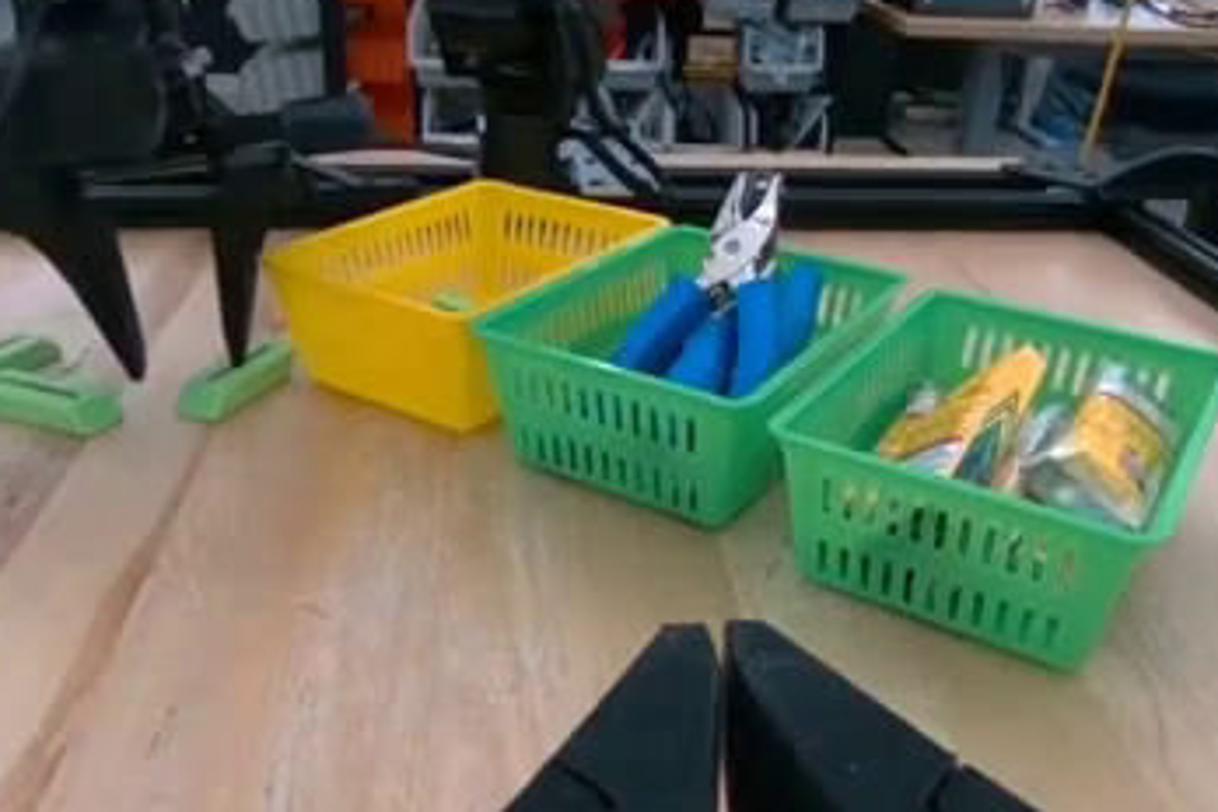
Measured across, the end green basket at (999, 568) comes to 11.7 cm.
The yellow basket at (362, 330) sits 44.8 cm from the camera.
